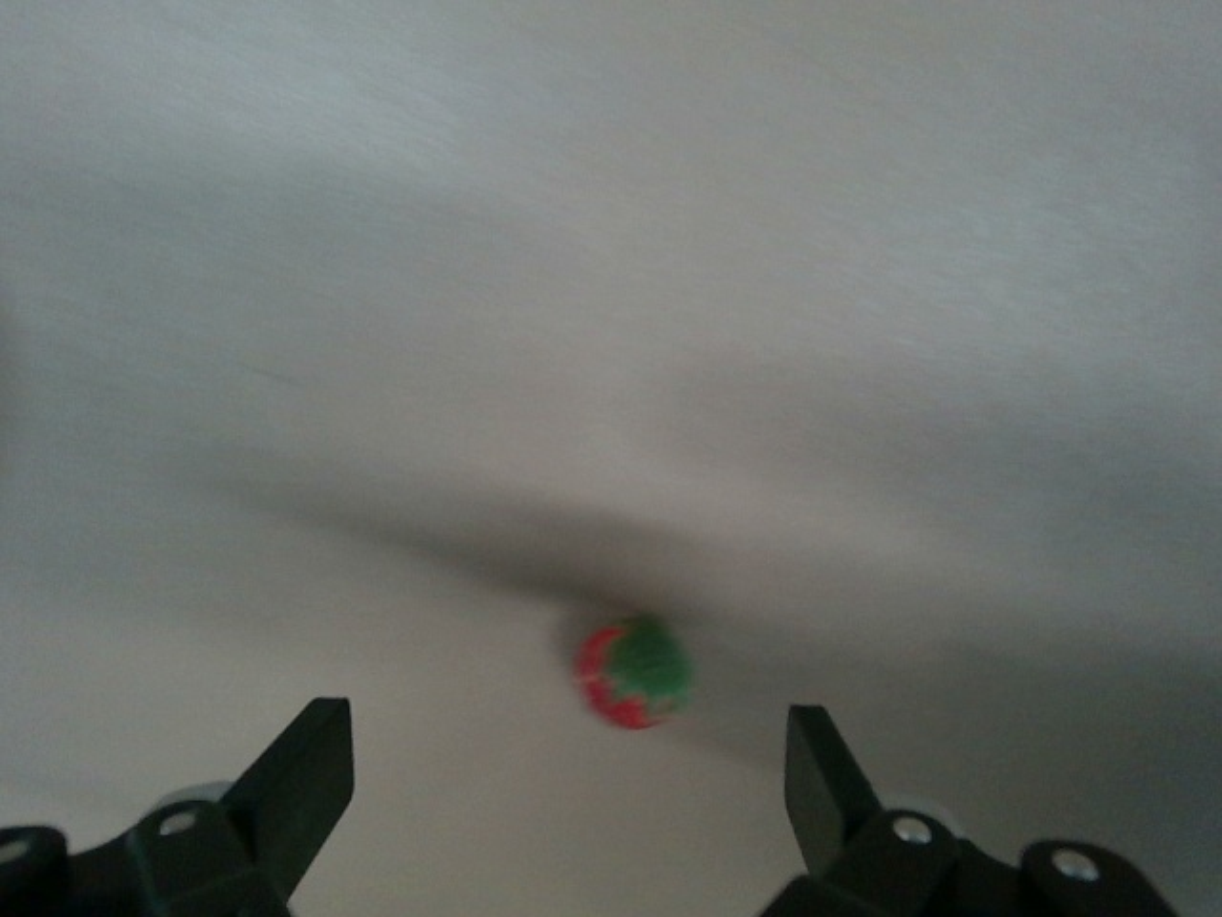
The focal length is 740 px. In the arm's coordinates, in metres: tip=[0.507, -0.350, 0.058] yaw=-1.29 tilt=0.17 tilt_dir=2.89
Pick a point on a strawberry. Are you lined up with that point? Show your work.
Strawberry: pixel (636, 673)
Going straight down, the gripper lands at: (596, 640)
Offset right in the image ≈ 0.012 m
Offset up in the image ≈ -0.006 m
Image right, in the arm's axes = (cos(yaw), sin(yaw)) = (cos(-1.29), sin(-1.29)) = (0.277, -0.961)
Image up, in the arm's axes = (-sin(yaw), cos(yaw)) = (0.961, 0.277)
Move = offset right × image right + offset up × image up = 0.012 × (0.277, -0.961) + (-0.006) × (0.961, 0.277) = (-0.002, -0.013) m
Goal = tip + move = (0.507, -0.350) + (-0.002, -0.013) = (0.505, -0.363) m
Length of the move = √((-0.002)² + (-0.013)²) = 0.013 m
Lined up (within 0.02 m)? 0.013 < 0.02, so yes
